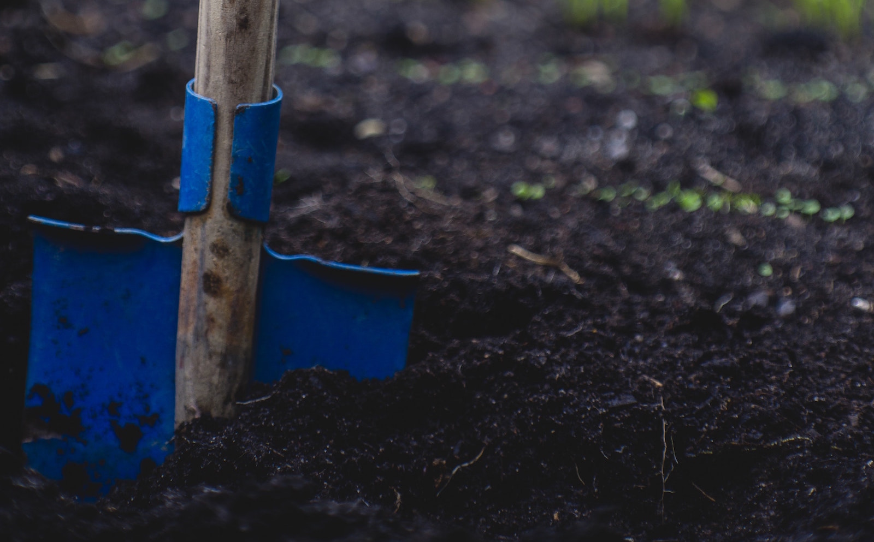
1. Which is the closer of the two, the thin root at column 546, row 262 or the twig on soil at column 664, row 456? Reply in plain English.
The twig on soil is nearer.
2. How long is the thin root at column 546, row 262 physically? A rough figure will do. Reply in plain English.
I'd put the thin root at column 546, row 262 at 0.05 m.
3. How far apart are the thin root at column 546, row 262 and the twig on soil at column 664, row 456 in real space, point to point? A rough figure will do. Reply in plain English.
My estimate is 0.17 m.
